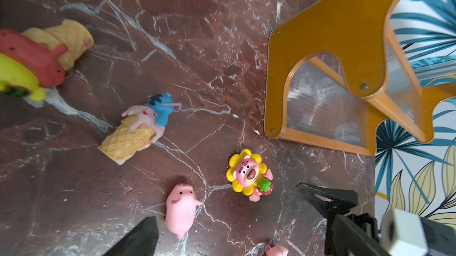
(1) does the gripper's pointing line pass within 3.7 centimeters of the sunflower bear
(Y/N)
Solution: N.
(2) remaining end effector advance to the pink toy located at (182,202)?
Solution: Around 7.3 centimeters.
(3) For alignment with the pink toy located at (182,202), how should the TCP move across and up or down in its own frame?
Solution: Left: 6.5 centimeters and down: 7.1 centimeters.
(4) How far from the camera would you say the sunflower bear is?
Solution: Around 24.9 centimeters.
